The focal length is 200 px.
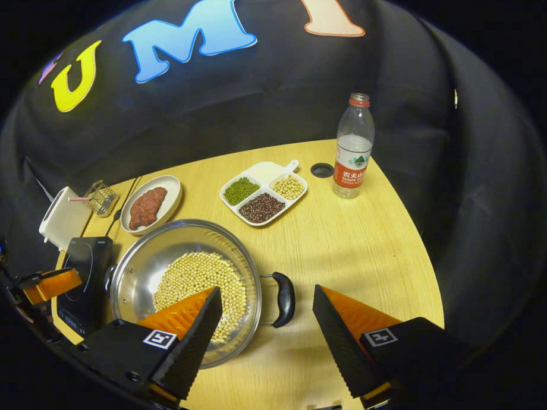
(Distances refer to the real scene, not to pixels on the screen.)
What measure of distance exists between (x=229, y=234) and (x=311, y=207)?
0.174 meters

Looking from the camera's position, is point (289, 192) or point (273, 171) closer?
point (289, 192)

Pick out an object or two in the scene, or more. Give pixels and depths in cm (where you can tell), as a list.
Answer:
- water bottle (353, 147)
- cooktop (84, 278)
- pot (164, 245): 30.3 cm

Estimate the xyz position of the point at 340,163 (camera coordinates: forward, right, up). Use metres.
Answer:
(0.312, 0.117, 0.082)

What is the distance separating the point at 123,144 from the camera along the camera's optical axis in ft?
1.570

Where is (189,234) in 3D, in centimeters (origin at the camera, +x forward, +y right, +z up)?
(30.4, -14.5, -5.7)

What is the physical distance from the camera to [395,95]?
406mm

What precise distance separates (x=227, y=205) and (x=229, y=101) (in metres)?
0.328

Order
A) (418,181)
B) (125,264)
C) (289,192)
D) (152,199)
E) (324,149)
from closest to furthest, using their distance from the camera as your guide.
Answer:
(125,264)
(289,192)
(152,199)
(324,149)
(418,181)

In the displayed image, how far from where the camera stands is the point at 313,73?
388 millimetres

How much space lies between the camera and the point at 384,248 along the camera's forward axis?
0.895 ft

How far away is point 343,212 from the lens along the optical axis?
34.2 centimetres

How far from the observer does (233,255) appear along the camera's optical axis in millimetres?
278

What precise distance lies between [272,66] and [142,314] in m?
0.682

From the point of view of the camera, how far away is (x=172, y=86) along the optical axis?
14.71 inches

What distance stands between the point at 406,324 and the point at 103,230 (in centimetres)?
70.8

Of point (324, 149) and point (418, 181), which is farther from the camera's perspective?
point (418, 181)

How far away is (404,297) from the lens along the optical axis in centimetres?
20.5
